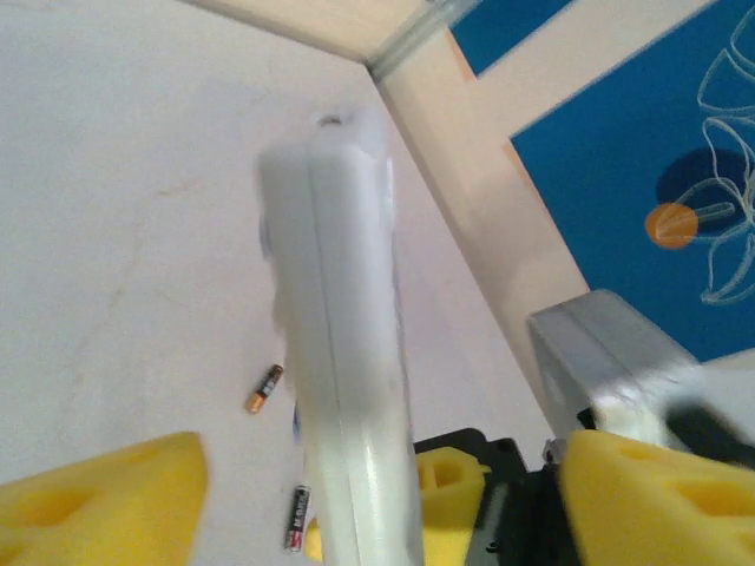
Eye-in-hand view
Operator: If I nudge the batteries horizontally to decrease its separation from the gripper, does it move right or left?
Robot: right
Operator: In an unaltered print of this photo, which half, right or left, should you tell a friend to check for the batteries?
Robot: left
Operator: If a depth map placed the remote control at the distance where the batteries really is, would the mapped distance for the remote control be too high or too low?
Robot: too high
